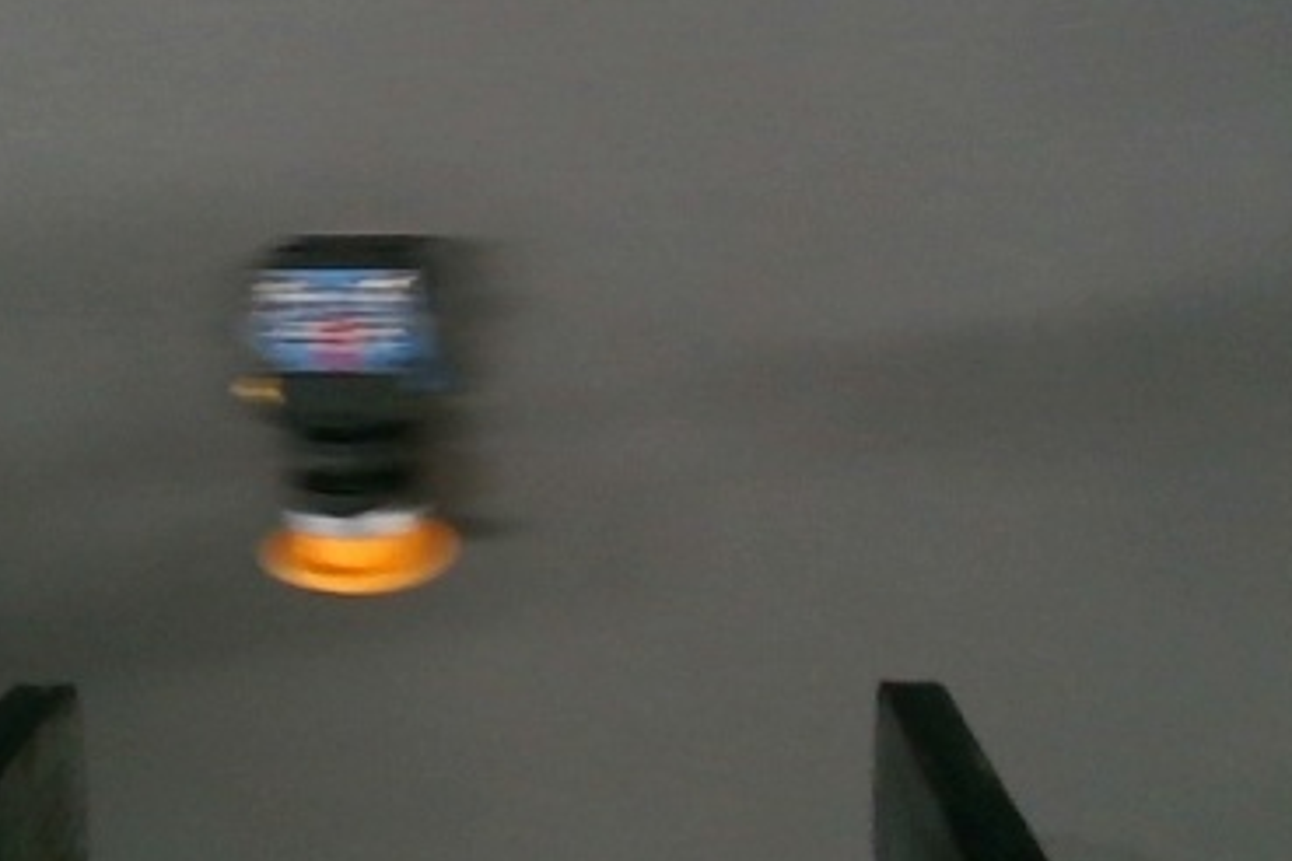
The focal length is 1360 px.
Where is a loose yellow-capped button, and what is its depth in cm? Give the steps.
Pixel: (348, 411)
Opposite edges: (328, 237), (354, 594)
Size in pixels = sqrt((354 - 328)**2 + (594 - 237)**2) = 358 px
Physical size ~ 8.2 cm
Distance from the camera = focal length * physical size / size in pixels = 1360 * 8.2 / 358 = 31.2 cm
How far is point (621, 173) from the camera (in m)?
0.310
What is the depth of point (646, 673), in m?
0.347
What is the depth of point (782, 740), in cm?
35.1
